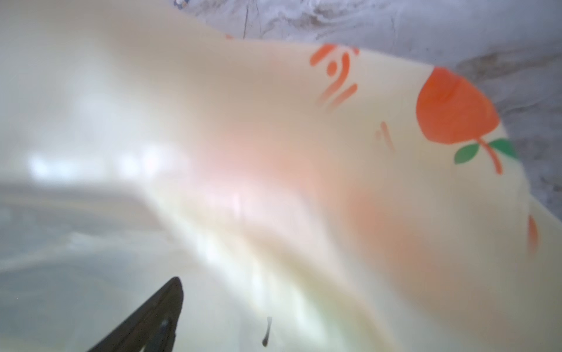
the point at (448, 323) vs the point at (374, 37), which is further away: the point at (374, 37)
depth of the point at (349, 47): 20.2 centimetres
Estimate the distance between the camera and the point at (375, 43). 19.2 centimetres
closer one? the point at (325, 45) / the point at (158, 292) the point at (158, 292)
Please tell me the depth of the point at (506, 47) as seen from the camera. 15.0 centimetres
